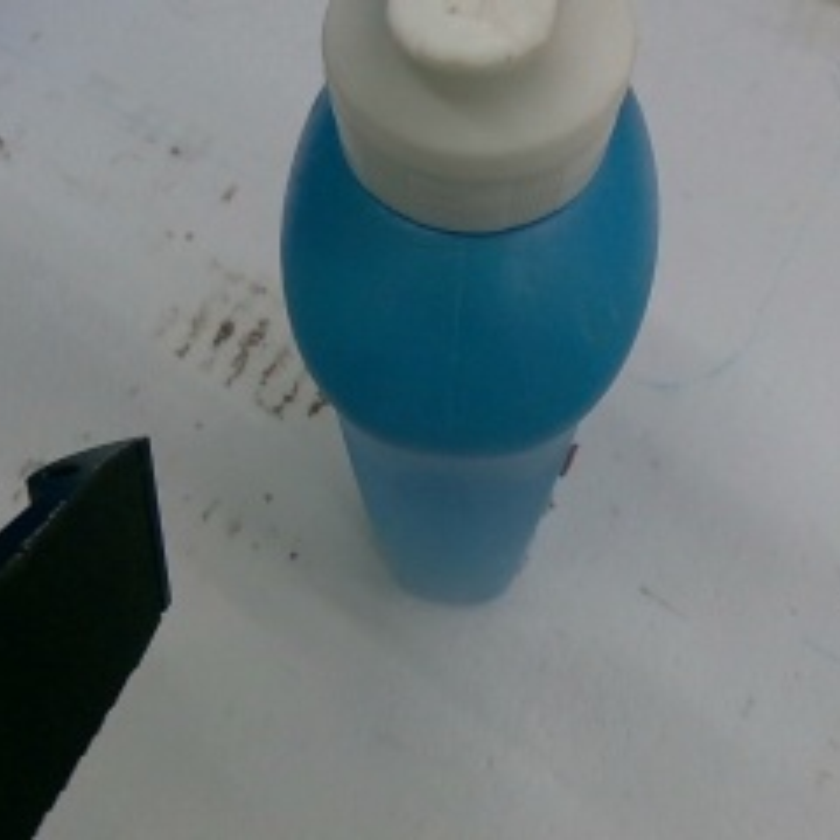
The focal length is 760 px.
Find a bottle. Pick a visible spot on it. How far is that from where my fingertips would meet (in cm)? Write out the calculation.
Where the fingertips would meet: pixel (486, 463), depth: about 11.2 cm
Bottle: pixel (470, 211), depth: about 8.2 cm
Forward = object depth - fingertip depth = 8.2 - 11.2 = -3.0 cm
Right of the fingertips: about -0.4 cm
Down from the fingertips: about -2.9 cm
Distance = sqrt(forward^2 + right^2 + down^2) = sqrt((-3.0)^2 + (-0.4)^2 + (-2.9)^2) = 4.2 cm
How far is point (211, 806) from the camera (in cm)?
22.4
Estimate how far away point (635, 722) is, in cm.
23.0
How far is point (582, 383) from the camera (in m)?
0.097
